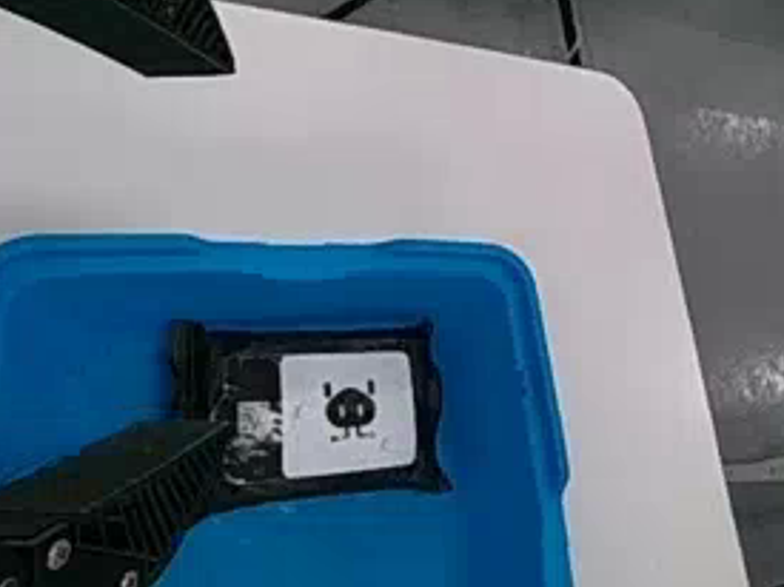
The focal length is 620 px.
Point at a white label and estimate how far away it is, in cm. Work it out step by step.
Position in the image: (343, 388)
Edges: (284, 416), (415, 411)
Span in the image = sqrt((415 - 284)^2 + (416 - 411)^2) = 131 px
Actual span ≈ 6.7 cm
Depth = focal length * actual span / span in the image = 620 * 6.7 / 131 = 31.7 cm
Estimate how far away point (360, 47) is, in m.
0.419
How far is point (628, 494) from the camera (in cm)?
39.9
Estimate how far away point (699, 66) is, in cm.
191.8
